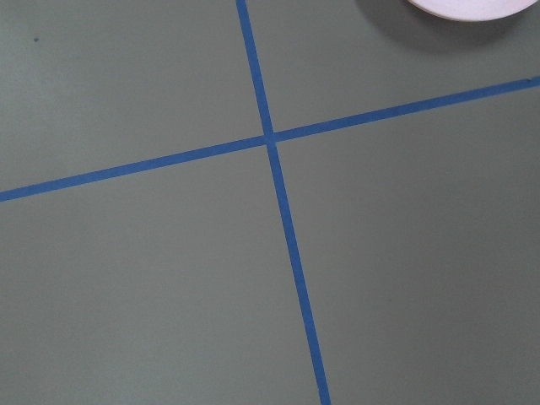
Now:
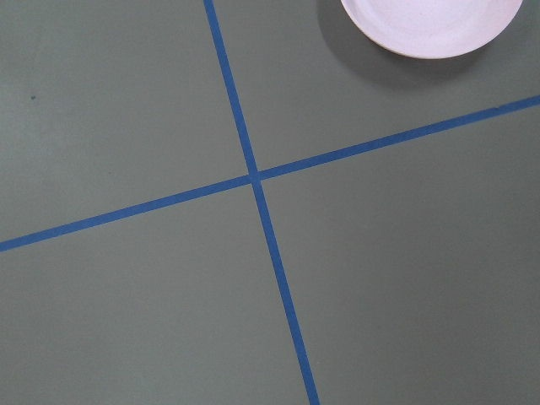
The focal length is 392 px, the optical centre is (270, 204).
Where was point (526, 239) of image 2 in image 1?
out of view
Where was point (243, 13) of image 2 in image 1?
out of view
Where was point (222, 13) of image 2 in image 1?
out of view
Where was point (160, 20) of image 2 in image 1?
out of view
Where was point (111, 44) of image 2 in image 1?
out of view
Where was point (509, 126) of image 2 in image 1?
out of view
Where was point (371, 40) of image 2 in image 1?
out of view
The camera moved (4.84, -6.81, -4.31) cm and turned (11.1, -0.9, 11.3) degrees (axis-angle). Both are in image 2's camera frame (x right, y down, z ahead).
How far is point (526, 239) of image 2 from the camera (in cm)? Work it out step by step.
In image 1: out of view, so can't triangulate
Depth by eye ≈ 40.6 cm
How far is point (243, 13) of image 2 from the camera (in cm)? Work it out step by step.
In image 1: out of view, so can't triangulate
Depth by eye ≈ 45.1 cm
